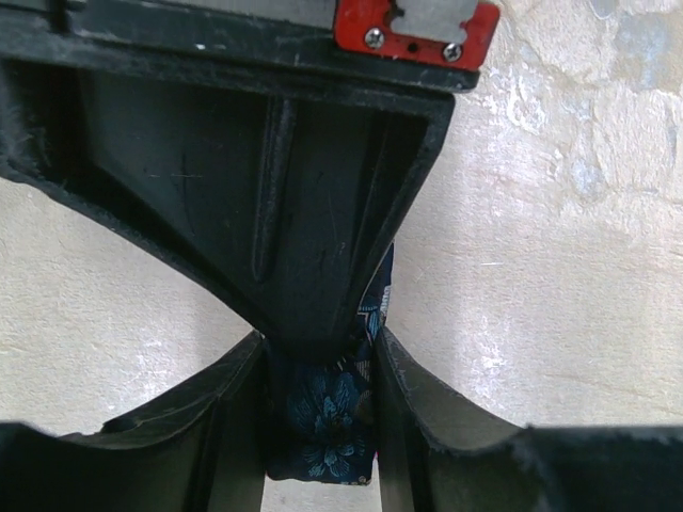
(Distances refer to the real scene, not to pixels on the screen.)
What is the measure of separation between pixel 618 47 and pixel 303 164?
0.418 ft

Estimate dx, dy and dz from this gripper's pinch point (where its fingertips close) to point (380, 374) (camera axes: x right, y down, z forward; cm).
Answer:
(1.5, 0.4, -3.6)

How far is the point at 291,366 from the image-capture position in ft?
0.392

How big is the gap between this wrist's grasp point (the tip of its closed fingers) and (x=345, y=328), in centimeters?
3.9

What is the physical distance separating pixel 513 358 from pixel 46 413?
0.160 m

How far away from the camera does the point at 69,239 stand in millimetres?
148

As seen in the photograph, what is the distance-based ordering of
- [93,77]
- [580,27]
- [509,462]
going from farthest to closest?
1. [580,27]
2. [93,77]
3. [509,462]

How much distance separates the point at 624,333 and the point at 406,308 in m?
0.079

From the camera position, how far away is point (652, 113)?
0.151m

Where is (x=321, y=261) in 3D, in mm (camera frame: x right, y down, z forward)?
(-4, 1, 98)

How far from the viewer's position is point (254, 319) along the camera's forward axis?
0.108m

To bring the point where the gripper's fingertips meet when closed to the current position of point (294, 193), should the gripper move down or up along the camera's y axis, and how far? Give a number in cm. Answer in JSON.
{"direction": "up", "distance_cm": 3.7}

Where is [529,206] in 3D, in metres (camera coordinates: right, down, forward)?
(0.063, -0.017, 0.153)

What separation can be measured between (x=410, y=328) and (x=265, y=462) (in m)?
0.063

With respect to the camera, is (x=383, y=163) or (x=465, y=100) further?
(x=465, y=100)

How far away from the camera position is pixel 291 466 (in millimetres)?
123

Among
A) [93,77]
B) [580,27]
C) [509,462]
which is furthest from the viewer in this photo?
[580,27]

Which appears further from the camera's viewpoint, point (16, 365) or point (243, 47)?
point (16, 365)

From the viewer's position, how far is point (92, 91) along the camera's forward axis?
0.240ft

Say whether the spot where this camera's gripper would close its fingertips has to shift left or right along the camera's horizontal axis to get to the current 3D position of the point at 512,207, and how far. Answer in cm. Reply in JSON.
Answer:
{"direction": "right", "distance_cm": 6.3}

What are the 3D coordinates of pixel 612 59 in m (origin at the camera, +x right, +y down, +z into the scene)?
(0.088, -0.064, 0.148)

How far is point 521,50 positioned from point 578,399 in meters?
0.121

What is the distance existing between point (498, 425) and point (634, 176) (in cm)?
12.1

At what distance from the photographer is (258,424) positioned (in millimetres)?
115

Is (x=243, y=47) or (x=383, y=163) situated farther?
(x=383, y=163)

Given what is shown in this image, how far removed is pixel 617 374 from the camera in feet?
0.530

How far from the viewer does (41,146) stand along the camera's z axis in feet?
0.231
